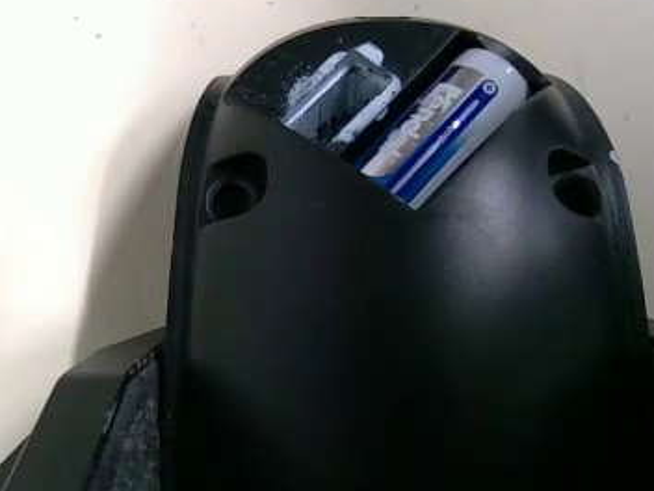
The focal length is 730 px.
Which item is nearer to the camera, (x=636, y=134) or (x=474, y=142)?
(x=474, y=142)

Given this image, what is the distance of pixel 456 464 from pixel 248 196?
0.130 ft

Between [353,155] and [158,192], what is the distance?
0.033m

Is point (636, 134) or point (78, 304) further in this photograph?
point (636, 134)

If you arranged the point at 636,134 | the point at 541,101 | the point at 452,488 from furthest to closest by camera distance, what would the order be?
the point at 636,134, the point at 541,101, the point at 452,488

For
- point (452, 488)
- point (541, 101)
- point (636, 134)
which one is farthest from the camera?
point (636, 134)

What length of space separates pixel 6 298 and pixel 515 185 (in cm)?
6.9

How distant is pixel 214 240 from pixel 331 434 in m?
0.026

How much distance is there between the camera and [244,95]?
9.5 centimetres

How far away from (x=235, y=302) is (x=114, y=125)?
0.044 metres

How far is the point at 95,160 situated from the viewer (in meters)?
0.108

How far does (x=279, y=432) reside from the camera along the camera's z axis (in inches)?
3.00

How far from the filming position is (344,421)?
0.252ft

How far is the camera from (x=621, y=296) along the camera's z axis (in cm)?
8.5

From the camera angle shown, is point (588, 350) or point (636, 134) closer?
point (588, 350)

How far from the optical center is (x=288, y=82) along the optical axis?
0.315 feet

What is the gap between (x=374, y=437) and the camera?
0.251 feet

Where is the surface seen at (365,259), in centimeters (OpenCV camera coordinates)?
(0.4, 0.2, 8.3)

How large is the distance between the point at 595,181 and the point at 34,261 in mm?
76

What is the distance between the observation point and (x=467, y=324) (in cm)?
8.1

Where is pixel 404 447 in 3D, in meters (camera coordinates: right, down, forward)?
(0.008, 0.021, 0.076)

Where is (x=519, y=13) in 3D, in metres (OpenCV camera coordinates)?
(0.033, -0.040, 0.126)

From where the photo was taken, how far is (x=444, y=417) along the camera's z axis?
78 millimetres
